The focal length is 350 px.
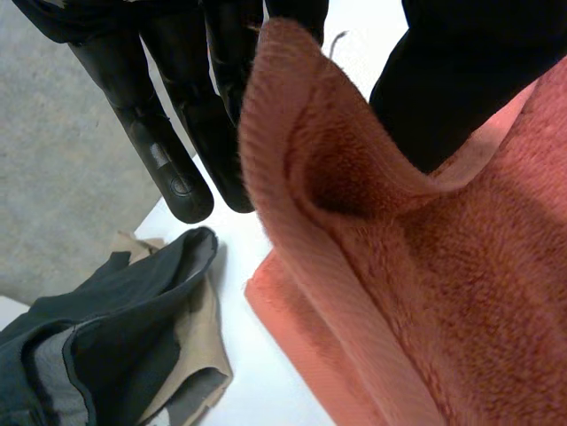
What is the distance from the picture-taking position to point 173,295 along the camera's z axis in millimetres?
243

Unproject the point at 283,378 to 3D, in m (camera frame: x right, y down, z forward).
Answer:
(-0.001, 0.093, 0.198)

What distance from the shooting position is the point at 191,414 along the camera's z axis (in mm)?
213

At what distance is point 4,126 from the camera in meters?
0.503

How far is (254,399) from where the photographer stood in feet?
0.655

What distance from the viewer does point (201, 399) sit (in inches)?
8.53

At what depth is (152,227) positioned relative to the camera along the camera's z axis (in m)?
0.547

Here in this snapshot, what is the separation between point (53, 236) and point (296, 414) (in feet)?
1.839

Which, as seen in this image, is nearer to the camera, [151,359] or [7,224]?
[151,359]

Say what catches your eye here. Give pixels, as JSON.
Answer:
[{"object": "towel", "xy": [424, 292]}]

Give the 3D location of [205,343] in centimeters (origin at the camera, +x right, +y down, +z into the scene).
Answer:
(-5.4, 8.6, 23.6)

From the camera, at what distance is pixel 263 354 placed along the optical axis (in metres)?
0.217

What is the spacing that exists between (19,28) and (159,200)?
0.307 meters

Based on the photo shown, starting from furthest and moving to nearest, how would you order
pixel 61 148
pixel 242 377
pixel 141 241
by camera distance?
pixel 61 148 > pixel 141 241 > pixel 242 377

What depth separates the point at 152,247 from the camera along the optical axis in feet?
1.350

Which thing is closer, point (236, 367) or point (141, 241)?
point (236, 367)

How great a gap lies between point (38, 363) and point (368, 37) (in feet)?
1.297

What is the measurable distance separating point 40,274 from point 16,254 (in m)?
0.049
